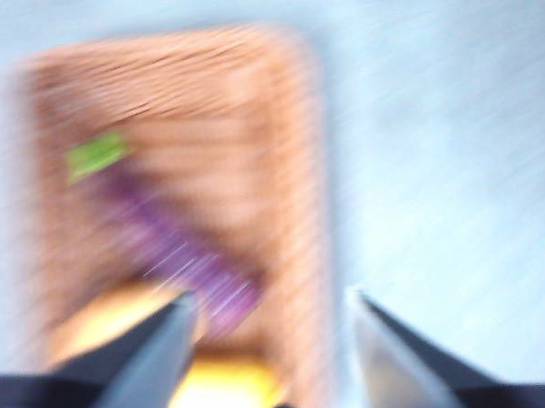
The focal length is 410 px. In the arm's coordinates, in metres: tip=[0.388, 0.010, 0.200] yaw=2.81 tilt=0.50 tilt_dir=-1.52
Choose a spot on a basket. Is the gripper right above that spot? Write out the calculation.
Basket: pixel (279, 166)
Going straight down, the gripper lands at: (325, 282)
Error right in the picture ~ -0.032 m
Error up in the picture ~ 0.084 m
Picture right, in the arm's axes = (cos(yaw), sin(yaw)) = (cos(2.81), sin(2.81)) = (-0.946, 0.326)
Picture up, in the arm's axes = (-sin(yaw), cos(yaw)) = (-0.326, -0.946)
Move = error right * picture right + error up * picture up = -0.032 * (-0.946, 0.326) + 0.084 * (-0.326, -0.946) = (0.003, -0.090) m
Goal = tip + move = (0.388, 0.010) + (0.003, -0.090) = (0.391, -0.080) m
Length of the move = sqrt(0.003**2 + (-0.090)**2) = 0.090 m
Lined up (within 0.02 m)? 0.090 >= 0.02, so no
